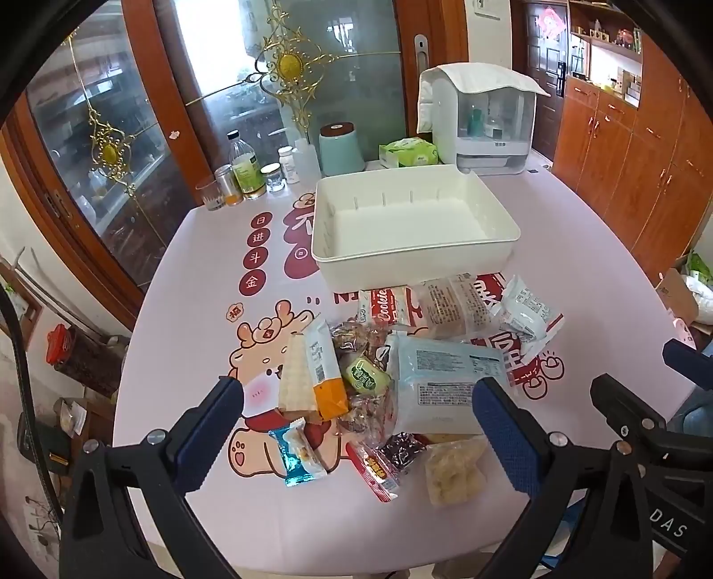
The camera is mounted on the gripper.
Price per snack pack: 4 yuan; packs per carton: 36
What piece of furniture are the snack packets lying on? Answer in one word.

Table

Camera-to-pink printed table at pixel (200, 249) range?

I'd say 56.6 centimeters.

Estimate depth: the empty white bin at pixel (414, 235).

Roughly 48.2 centimeters.

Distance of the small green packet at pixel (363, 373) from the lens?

About 32.0 centimeters from the camera.

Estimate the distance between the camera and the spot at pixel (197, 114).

The camera is 51.4 centimeters from the spot at pixel (197, 114).

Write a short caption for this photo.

Packaged snacks on a table

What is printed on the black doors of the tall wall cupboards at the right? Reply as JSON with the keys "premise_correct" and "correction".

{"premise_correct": false, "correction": "The cupboard doors at the right are orange-brown, not black."}

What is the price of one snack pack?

4 yuan

